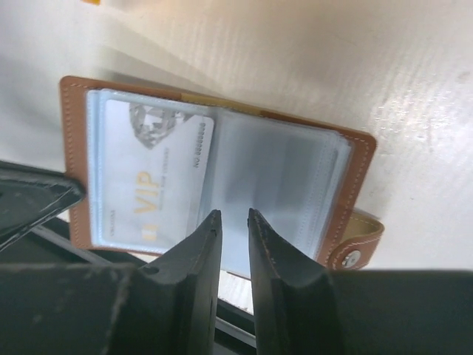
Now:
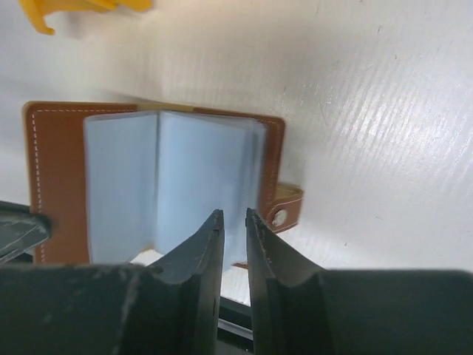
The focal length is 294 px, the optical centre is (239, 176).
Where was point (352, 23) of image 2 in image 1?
out of view
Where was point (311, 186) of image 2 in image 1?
[394, 222]
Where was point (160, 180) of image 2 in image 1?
[213, 193]
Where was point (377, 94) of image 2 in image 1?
out of view
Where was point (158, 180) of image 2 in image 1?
[210, 193]
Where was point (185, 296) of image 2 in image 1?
on the gripper
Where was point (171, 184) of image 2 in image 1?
[226, 200]
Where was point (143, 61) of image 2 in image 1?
[206, 47]
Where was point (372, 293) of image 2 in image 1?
on the gripper
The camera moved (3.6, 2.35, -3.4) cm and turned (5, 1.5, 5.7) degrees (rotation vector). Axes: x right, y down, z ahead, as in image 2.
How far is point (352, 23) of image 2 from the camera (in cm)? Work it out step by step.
In image 1: out of view, so can't triangulate
Depth ~ 16.9 cm
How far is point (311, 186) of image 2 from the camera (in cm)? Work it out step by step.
In image 1: (394, 222)
Lens distortion: small
Without the rotation = (394, 222) rotated by (-5, -1.5, -5.7) degrees = (392, 232)
Shift in x = 392 - 311 = 81 px
Pixels from centre = 392 - 239 = 153 px
Depth = (focal length * move right - pixels from centre * move ahead) / shift = (294 * 3.6 - 153 * (-3.4)) / 81 = (1058.4 - (-520.2)) / 81 = 1578.6 / 81 = 19.5 cm
